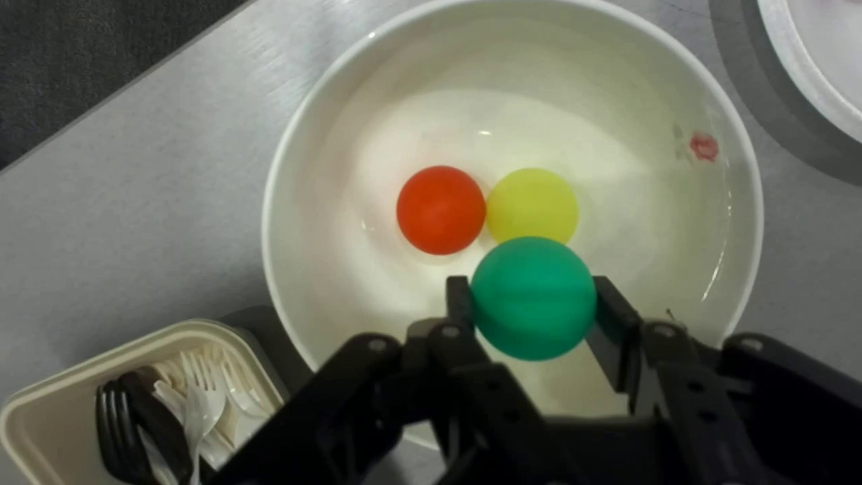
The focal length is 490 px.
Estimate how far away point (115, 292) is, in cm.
28.5
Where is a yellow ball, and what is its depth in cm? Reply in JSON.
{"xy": [535, 202], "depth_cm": 20.9}
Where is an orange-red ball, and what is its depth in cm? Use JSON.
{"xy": [442, 210], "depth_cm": 21.0}
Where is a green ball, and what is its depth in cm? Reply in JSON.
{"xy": [532, 286], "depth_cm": 15.1}
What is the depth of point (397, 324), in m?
0.241
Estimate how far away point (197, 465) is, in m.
0.292
